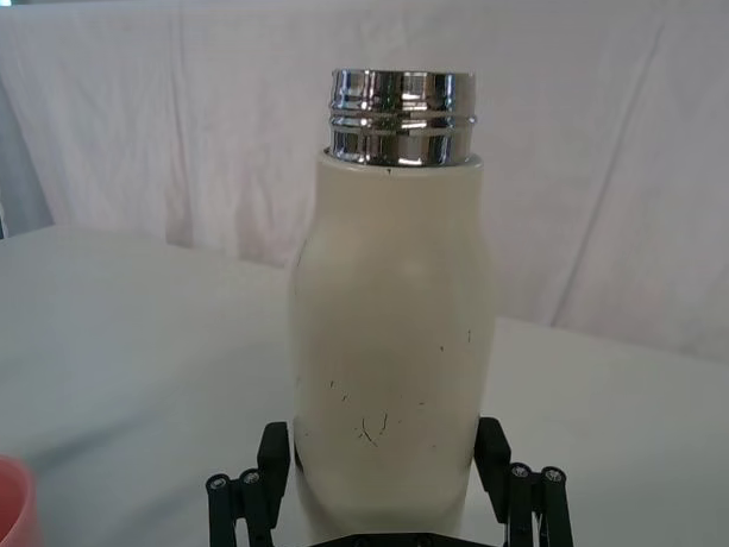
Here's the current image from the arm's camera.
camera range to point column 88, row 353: 40.0 centimetres
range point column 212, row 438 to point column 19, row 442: 12.4 centimetres
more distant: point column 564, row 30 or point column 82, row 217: Point column 82, row 217
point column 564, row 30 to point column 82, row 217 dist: 76.4 centimetres
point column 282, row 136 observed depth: 58.2 centimetres
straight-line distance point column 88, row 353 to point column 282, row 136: 33.0 centimetres
